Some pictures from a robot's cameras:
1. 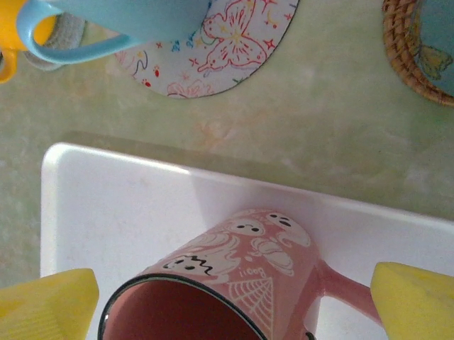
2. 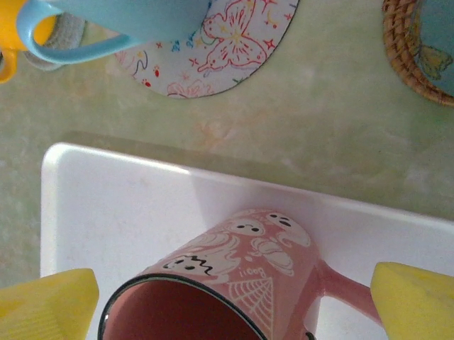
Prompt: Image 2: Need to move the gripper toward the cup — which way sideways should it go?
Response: left

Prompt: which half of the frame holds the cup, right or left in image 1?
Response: left

